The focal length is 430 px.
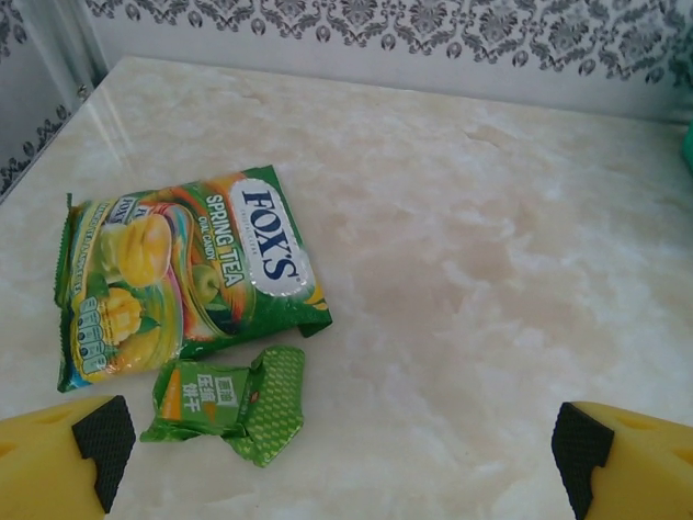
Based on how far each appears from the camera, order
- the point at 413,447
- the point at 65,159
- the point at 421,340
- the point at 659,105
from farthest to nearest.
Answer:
the point at 659,105 → the point at 65,159 → the point at 421,340 → the point at 413,447

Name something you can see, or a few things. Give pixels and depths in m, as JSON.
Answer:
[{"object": "green candy bag", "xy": [188, 272], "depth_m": 0.252}, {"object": "small green wrapper", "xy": [231, 402], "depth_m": 0.216}]

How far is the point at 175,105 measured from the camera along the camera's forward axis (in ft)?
1.273

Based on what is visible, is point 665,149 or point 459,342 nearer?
point 459,342

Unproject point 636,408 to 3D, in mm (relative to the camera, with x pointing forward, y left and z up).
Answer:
(247, -166, -85)

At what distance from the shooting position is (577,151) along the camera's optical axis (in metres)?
0.383

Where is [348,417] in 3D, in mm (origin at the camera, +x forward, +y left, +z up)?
(234, -1, -86)

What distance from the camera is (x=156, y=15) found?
39.9cm

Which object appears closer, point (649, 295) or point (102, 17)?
point (649, 295)

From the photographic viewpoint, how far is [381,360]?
255 millimetres

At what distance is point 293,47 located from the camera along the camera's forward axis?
40.9 cm

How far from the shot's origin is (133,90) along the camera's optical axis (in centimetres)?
39.9

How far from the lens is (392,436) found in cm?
23.0

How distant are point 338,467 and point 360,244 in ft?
0.483

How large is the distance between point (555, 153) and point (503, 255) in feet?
0.447

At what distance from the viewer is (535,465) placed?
0.225m

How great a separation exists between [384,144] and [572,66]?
18.8cm

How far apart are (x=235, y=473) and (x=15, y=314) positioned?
0.555ft
